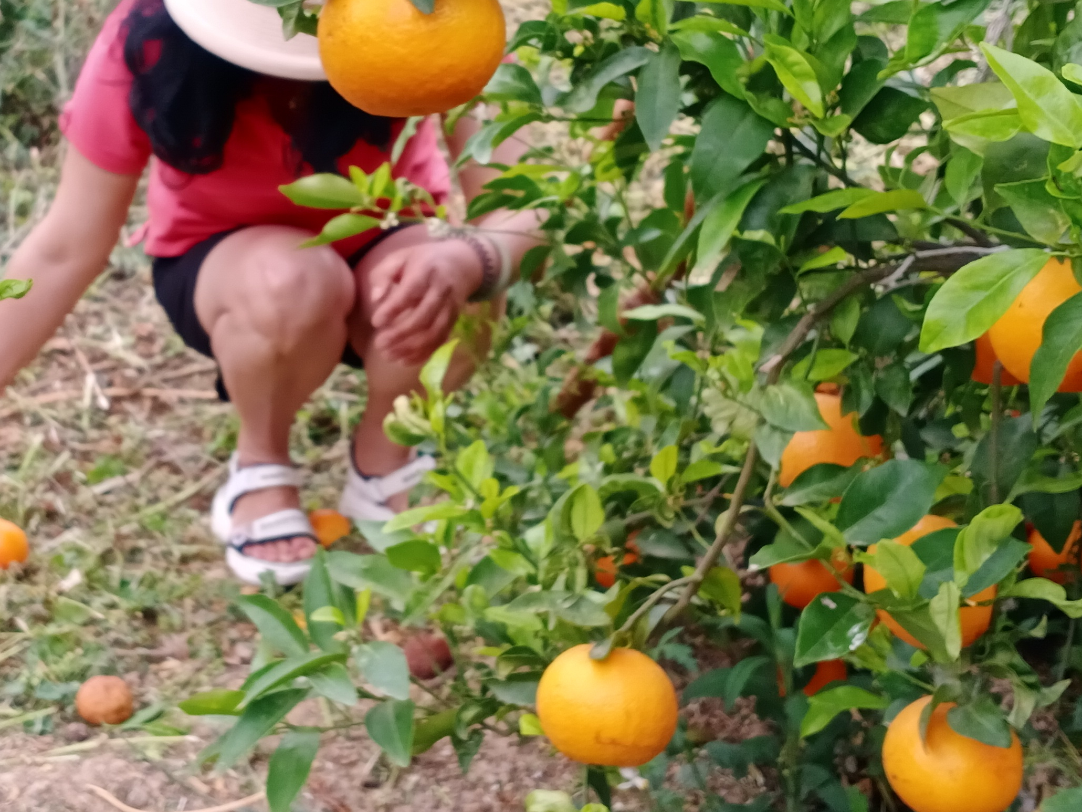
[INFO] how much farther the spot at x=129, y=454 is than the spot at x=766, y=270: 1.1 m
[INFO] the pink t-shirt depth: 2.6 m
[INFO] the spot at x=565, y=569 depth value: 1.7 m
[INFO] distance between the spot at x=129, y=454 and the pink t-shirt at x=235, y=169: 0.4 m
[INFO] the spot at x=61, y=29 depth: 3.3 m
